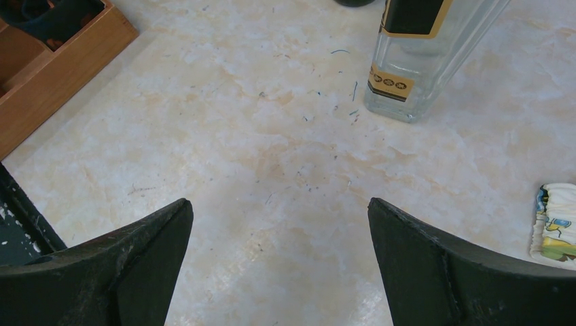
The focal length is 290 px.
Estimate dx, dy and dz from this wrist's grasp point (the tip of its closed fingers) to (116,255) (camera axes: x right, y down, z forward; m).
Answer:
(-0.044, 0.005, -0.067)

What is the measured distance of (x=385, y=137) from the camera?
0.998 feet

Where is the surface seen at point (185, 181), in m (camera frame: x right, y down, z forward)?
(-0.110, 0.018, 0.316)

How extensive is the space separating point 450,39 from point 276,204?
0.201 m

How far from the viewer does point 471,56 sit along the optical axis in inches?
12.55

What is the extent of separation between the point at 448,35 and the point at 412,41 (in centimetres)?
2.2

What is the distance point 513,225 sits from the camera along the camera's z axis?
0.872 ft

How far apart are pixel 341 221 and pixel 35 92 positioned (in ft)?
1.207

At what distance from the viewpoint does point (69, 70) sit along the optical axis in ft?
1.123

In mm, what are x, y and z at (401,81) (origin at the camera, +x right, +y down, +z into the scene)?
(95, -70, 246)

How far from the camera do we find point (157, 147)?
1.089 feet

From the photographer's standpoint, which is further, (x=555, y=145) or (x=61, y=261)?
(x=555, y=145)

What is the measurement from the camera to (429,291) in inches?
3.45

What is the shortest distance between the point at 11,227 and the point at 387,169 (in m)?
0.413

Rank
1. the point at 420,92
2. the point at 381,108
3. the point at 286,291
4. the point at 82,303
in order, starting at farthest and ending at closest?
the point at 381,108 → the point at 286,291 → the point at 420,92 → the point at 82,303

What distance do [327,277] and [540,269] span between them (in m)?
0.221

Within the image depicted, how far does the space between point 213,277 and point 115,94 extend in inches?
9.98

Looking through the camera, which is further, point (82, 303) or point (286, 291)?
point (286, 291)

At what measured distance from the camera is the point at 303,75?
33.6cm

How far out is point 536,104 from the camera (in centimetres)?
29.6

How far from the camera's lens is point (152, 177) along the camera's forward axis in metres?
0.322

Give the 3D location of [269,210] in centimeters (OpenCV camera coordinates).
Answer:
(-1.9, 4.6, 29.7)

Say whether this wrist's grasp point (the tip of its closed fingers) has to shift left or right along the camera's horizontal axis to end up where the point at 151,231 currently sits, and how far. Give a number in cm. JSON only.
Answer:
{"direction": "left", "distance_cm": 4.4}

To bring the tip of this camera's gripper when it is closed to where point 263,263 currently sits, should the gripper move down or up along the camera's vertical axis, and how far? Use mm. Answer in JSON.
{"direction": "down", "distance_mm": 75}

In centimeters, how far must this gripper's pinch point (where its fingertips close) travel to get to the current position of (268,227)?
15.0

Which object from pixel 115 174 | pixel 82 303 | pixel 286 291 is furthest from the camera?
pixel 115 174
